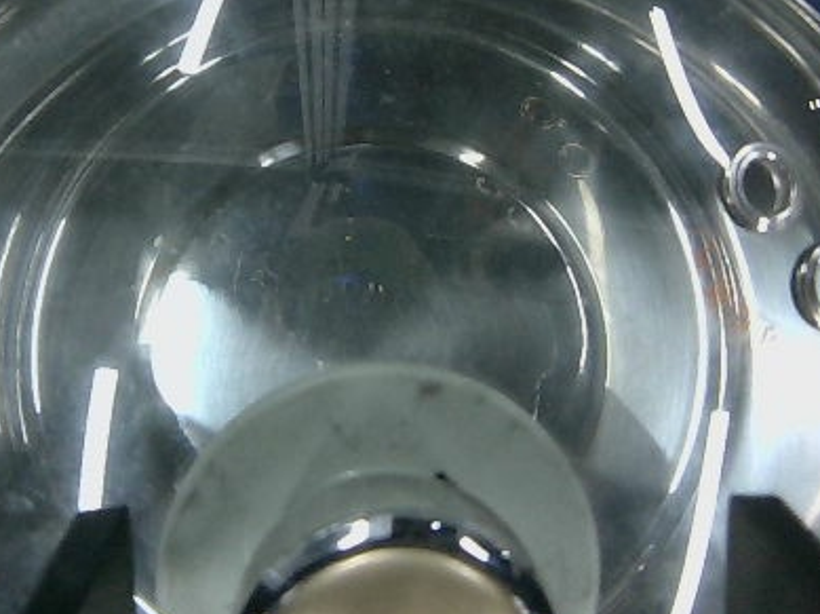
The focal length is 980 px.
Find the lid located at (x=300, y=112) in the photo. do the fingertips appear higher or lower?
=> Lower
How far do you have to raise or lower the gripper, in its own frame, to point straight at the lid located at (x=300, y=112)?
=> Up by 61 millimeters
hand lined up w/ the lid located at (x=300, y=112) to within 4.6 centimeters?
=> No
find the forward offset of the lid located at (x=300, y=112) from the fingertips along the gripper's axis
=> 100 millimeters
